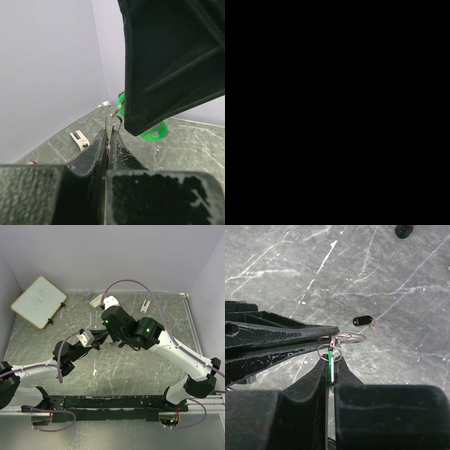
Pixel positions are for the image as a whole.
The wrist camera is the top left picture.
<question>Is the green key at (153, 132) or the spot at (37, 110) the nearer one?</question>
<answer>green key at (153, 132)</answer>
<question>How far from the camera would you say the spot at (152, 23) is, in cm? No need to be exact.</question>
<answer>9</answer>
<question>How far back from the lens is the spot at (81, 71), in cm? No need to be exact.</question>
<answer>80</answer>
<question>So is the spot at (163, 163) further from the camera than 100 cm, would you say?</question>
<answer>No</answer>
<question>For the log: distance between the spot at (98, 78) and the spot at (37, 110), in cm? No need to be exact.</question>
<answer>34</answer>
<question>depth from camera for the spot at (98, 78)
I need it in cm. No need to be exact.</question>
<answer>89</answer>
